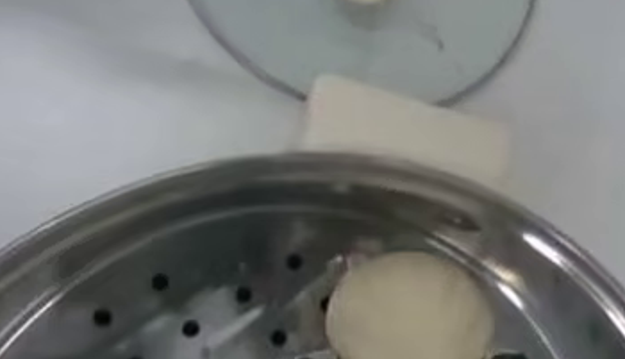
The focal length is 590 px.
front-most of the steamer at [211, 299], the spot at pixel [43, 179]: The steamer at [211, 299].
deeper of the spot at pixel [327, 225] and the spot at pixel [79, 66]: The spot at pixel [79, 66].
the spot at pixel [266, 47] depth (from camera): 41.6 centimetres.
lens-to-spot at pixel [24, 13] distance: 40.6 centimetres.
camera proximity the spot at pixel [436, 0] vs the spot at pixel [65, 227]: The spot at pixel [65, 227].
